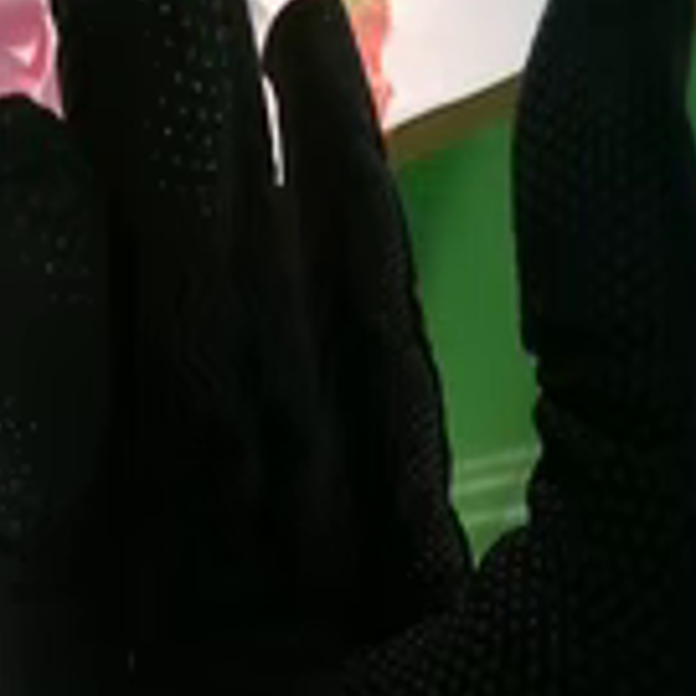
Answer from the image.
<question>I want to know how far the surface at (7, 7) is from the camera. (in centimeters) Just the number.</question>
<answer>17.0</answer>
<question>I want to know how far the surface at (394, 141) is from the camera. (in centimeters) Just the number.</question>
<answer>37.4</answer>
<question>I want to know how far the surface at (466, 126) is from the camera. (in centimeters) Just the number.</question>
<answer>38.6</answer>
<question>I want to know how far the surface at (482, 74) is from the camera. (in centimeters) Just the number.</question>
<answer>32.5</answer>
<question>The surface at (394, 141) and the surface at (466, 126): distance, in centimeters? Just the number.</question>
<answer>4.9</answer>
